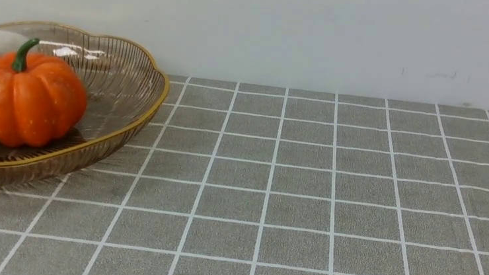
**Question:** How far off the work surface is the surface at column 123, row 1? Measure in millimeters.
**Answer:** The surface at column 123, row 1 is 63 mm above the work surface.

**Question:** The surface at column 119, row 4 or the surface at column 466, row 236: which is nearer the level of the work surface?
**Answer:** Of the surface at column 119, row 4 and the surface at column 466, row 236, the surface at column 466, row 236 is lower.

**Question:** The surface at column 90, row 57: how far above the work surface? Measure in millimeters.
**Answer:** The surface at column 90, row 57 is 23 mm above the work surface.

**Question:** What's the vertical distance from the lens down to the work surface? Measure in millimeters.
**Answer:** The camera is 242 mm above the work surface.

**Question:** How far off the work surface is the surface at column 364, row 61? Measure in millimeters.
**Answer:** The surface at column 364, row 61 is 33 mm above the work surface.

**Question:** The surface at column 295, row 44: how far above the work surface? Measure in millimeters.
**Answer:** Relative to the work surface, the height of the surface at column 295, row 44 is 42 mm.

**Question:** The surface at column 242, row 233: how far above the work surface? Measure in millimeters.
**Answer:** Measured up from the work surface, the surface at column 242, row 233 is at 0 mm.

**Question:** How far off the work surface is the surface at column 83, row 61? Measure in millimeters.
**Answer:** Measured up from the work surface, the surface at column 83, row 61 is at 20 mm.

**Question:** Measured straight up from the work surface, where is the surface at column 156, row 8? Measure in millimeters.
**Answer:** Relative to the work surface, the height of the surface at column 156, row 8 is 61 mm.

